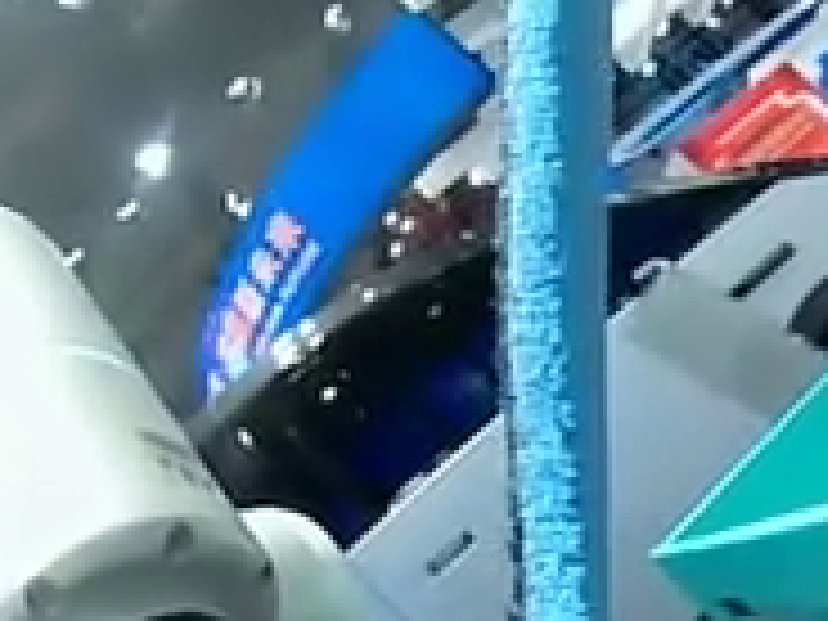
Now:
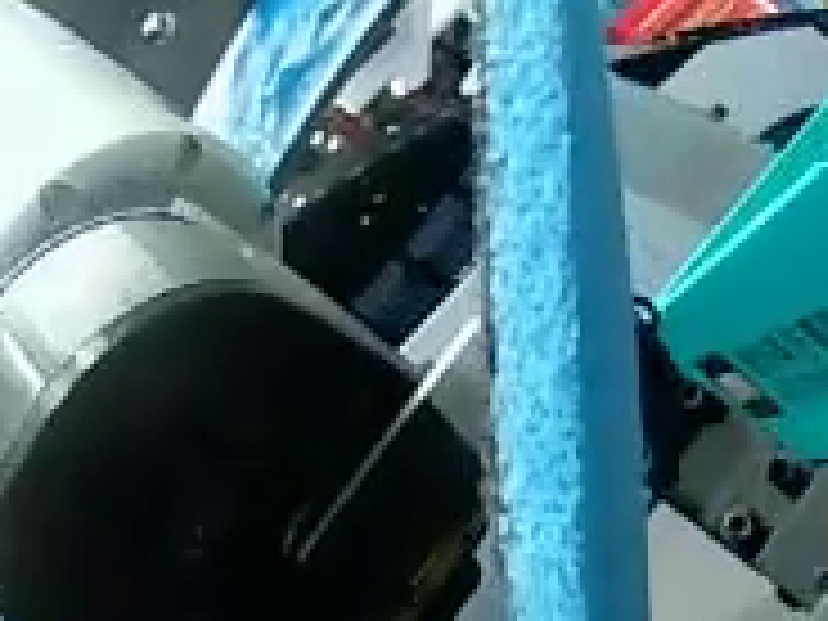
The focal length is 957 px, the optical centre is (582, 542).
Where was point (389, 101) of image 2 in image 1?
[466, 189]
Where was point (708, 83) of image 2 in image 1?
[776, 221]
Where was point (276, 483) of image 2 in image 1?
out of view
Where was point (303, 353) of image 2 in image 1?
out of view
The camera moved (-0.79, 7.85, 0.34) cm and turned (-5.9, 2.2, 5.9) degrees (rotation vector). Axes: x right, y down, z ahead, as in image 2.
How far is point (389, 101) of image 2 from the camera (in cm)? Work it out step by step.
Match in image 1: (466, 189)
Lens distortion: too large to triangulate
Depth by eye ≈ 578.1 cm
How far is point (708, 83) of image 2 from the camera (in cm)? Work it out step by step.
Match in image 1: (776, 221)
Lens distortion: too large to triangulate
Depth by eye ≈ 260.8 cm
